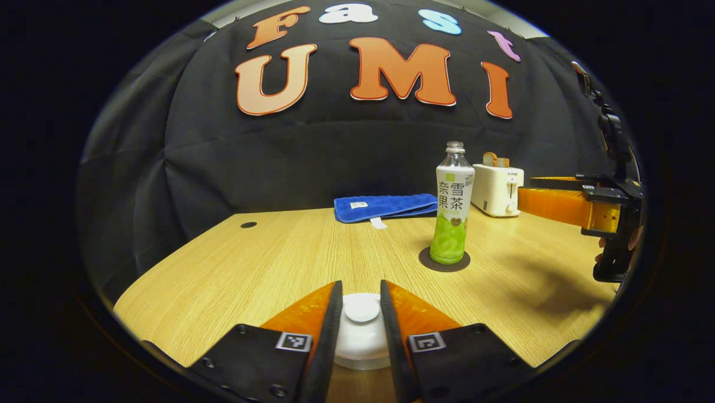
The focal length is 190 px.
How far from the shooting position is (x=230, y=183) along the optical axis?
1.933 ft

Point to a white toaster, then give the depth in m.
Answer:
(497, 188), 0.443 m

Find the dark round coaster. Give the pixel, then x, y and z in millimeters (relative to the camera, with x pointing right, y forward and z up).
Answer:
[444,268], at (148, 281, -128)

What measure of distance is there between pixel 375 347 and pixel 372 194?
0.594m

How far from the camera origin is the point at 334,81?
0.505m

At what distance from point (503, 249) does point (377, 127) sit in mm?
527

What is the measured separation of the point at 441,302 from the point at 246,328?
235mm

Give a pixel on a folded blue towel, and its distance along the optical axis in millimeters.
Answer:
(386,206), 572 millimeters

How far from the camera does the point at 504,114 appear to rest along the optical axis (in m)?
0.496

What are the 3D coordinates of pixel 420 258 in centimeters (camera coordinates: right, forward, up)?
(11.8, 32.7, -11.9)

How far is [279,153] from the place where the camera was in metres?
0.584

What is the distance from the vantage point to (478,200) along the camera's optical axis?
21.52 inches

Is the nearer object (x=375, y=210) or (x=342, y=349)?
(x=342, y=349)

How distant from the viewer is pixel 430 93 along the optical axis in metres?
0.503

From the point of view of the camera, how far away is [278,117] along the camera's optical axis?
53.5cm

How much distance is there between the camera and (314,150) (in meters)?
0.592

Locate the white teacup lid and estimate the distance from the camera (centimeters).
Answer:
(362, 339), 8.4 centimeters

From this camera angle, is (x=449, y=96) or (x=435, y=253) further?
(x=449, y=96)

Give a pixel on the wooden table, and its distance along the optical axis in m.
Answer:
[264, 255], 0.363 m

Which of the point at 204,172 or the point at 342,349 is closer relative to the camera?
the point at 342,349

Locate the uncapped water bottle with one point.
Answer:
[452, 211]

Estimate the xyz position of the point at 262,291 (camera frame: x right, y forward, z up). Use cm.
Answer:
(-15.3, 24.5, -16.2)

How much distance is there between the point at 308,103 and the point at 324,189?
13.30 inches
